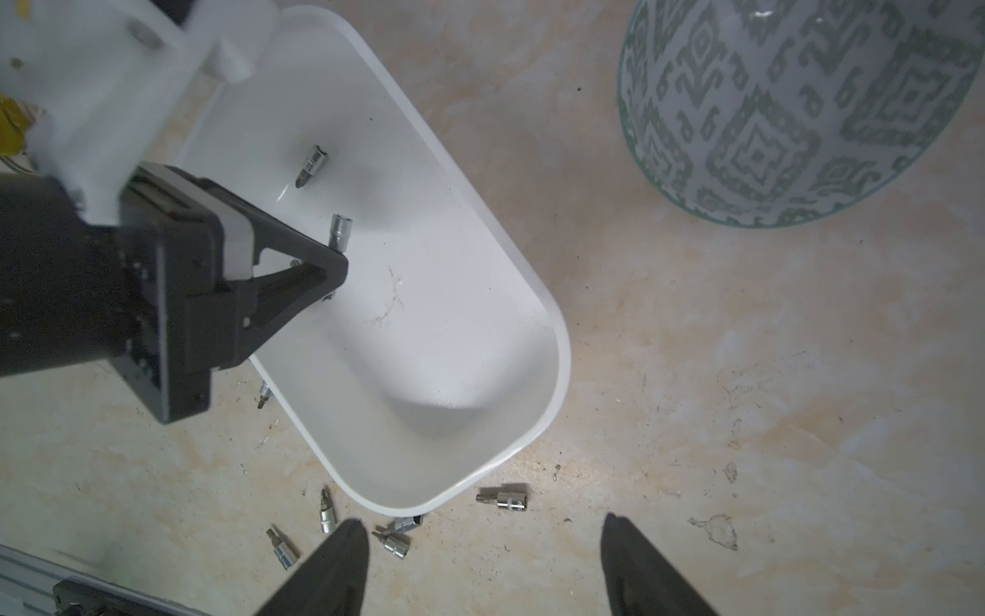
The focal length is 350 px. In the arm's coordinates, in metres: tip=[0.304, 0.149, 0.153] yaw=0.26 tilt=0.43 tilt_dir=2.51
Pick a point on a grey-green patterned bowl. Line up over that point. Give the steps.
Grey-green patterned bowl: pixel (785, 101)
Going straight down, the gripper lands at: (547, 377)
Error right in the picture ≈ 0.113 m
Error up in the picture ≈ 0.143 m
Picture right, in the arm's axes = (cos(yaw), sin(yaw)) = (cos(0.26), sin(0.26)) = (0.966, 0.257)
Picture up, in the arm's axes = (-sin(yaw), cos(yaw)) = (-0.257, 0.966)
Move = error right × picture right + error up × picture up = 0.113 × (0.966, 0.257) + 0.143 × (-0.257, 0.966) = (0.072, 0.167) m
New position = tip + move = (0.304, 0.149) + (0.072, 0.167) = (0.376, 0.316) m
Distance to move = √(0.072² + 0.167²) = 0.182 m
Lined up to begin with (within 0.02 m)? 0.182 ≥ 0.02, so no
